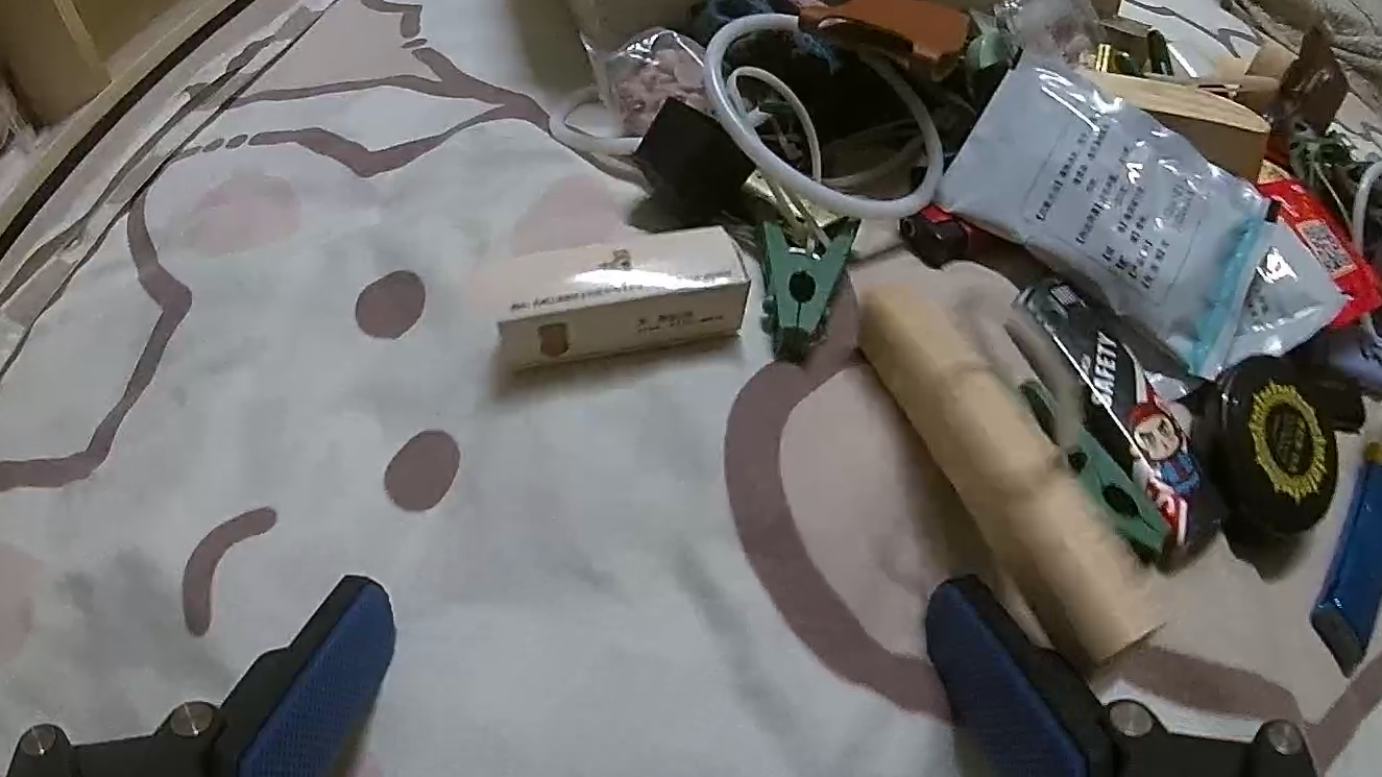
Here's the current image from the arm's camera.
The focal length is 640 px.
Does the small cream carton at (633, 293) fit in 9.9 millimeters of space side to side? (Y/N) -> N
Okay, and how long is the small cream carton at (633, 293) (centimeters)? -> 5.3
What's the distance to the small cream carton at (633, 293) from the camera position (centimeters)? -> 13.2
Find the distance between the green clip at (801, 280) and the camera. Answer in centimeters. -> 15.5
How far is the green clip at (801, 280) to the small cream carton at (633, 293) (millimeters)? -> 48
